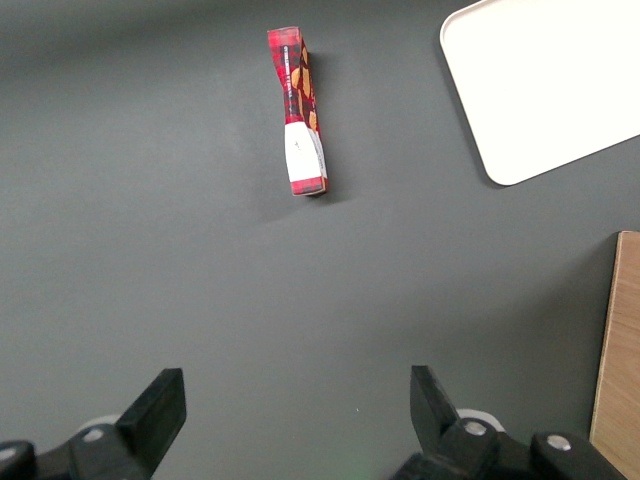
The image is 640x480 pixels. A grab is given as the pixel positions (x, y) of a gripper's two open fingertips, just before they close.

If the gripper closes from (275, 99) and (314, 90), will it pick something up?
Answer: Yes

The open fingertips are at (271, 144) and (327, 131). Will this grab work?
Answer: Yes

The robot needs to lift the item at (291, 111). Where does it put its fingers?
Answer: [[276, 119], [319, 114]]

